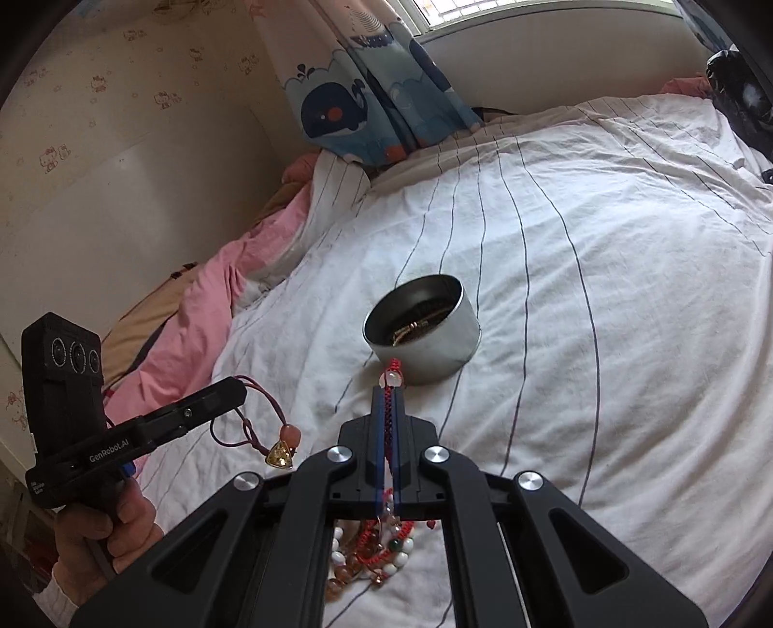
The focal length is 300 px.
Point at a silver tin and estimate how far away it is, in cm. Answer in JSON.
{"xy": [433, 349], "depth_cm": 23.0}
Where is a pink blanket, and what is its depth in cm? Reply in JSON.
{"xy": [178, 365], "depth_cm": 39.1}
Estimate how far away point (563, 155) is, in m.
0.463
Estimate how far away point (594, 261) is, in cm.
22.3
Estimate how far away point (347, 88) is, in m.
0.741
